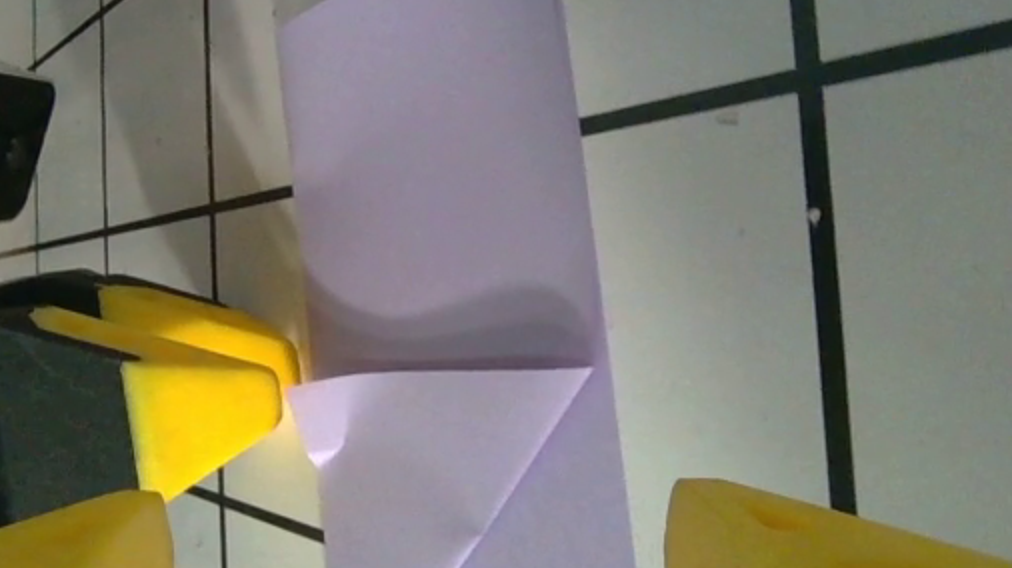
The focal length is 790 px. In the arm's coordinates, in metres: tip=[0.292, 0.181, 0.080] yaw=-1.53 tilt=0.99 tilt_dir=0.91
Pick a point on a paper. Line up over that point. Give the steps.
Paper: pixel (461, 429)
Going straight down, the gripper lands at: (712, 455)
Offset right in the image ≈ -0.062 m
Offset up in the image ≈ 0.000 m
Image right, in the arm's axes = (cos(yaw), sin(yaw)) = (cos(-1.53), sin(-1.53)) = (0.041, -0.999)
Image up, in the arm's axes = (-sin(yaw), cos(yaw)) = (0.999, 0.041)
Move = offset right × image right + offset up × image up = -0.062 × (0.041, -0.999) + 0.000 × (0.999, 0.041) = (-0.003, 0.062) m
Goal = tip + move = (0.292, 0.181) + (-0.003, 0.062) = (0.289, 0.243) m
Distance to move = √((-0.003)² + 0.062²) = 0.062 m
Lined up before the move (within 0.02 m)? 0.062 ≥ 0.02, so no
